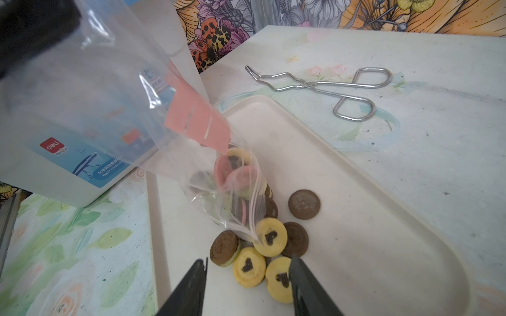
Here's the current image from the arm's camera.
Please report the left/right offset of the cream tray at (369, 219) from the gripper.
a: left 10.5 cm
b: right 10.5 cm
b

